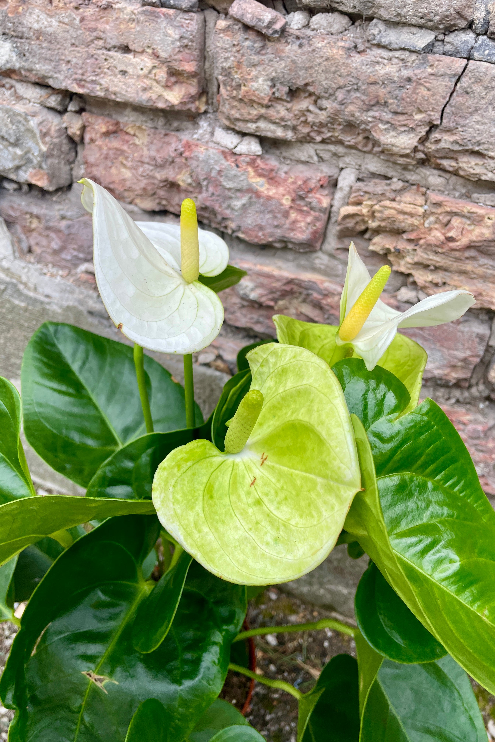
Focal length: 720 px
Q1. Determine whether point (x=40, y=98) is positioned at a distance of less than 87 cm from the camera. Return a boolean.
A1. true

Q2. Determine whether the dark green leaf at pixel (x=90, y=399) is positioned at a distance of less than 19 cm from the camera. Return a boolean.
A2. false

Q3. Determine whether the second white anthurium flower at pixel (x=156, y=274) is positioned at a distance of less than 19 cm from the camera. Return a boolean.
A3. false

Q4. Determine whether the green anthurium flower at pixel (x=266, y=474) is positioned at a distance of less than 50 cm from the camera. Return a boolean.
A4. true

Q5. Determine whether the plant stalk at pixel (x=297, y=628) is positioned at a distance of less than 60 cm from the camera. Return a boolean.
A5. true

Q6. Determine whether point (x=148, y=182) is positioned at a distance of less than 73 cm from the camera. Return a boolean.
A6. true

